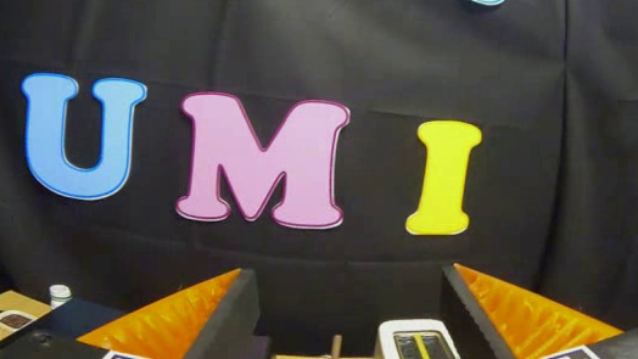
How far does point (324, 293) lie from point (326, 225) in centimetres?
18.6

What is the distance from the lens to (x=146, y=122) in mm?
800

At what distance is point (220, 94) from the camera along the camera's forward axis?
808 mm

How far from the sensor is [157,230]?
0.831 meters

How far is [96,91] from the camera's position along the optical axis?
0.777m

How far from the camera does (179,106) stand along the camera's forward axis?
0.803 metres

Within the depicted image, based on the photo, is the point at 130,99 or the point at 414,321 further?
the point at 130,99

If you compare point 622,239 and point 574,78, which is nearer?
point 622,239

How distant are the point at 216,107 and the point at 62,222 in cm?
49.4

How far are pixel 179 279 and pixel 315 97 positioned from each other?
558 mm

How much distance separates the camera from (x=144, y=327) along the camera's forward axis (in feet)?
0.351

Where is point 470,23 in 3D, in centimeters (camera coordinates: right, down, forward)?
(36.7, -42.2, 84.3)

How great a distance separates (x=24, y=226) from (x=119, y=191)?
0.311 meters

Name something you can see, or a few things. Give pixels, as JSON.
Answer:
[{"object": "small white-capped bottle", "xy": [59, 293]}]

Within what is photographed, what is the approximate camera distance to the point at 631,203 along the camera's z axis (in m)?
0.703

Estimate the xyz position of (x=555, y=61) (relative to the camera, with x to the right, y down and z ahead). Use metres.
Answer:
(0.630, -0.336, 0.882)

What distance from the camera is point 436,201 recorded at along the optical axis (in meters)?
0.885
